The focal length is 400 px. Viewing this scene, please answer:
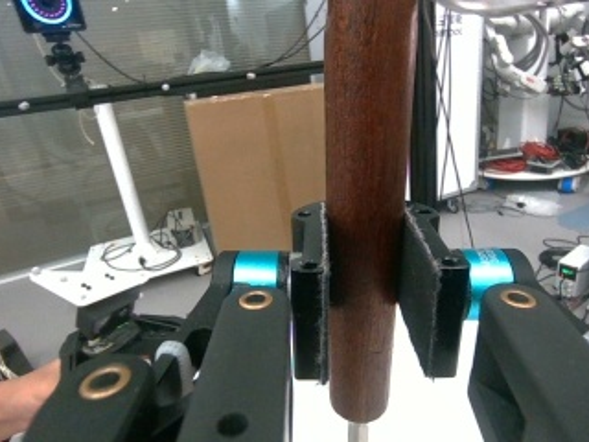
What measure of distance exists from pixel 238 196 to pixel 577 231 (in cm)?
184.3

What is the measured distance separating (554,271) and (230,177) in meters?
1.591

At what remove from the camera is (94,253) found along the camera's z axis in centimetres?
247.7

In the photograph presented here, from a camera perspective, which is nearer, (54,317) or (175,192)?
(54,317)

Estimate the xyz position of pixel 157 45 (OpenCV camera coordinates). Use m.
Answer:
(-0.773, -0.998, 2.312)

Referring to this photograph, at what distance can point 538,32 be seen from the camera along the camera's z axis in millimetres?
2471

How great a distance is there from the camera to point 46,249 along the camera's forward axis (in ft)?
8.221

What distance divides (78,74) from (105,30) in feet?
4.585

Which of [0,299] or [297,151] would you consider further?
[0,299]

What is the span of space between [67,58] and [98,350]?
91.6cm

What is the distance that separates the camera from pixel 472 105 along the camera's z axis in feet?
7.790

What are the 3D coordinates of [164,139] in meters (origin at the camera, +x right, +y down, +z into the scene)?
(-0.792, -0.503, 2.509)

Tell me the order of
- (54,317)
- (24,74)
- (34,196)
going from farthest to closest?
(34,196) > (24,74) > (54,317)

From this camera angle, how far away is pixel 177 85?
1.156 m

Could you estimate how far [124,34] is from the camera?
7.345ft

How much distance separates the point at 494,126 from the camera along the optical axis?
294.3 centimetres

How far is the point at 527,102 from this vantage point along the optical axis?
2695mm

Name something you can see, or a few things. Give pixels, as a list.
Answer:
- dark wooden handle (370,185)
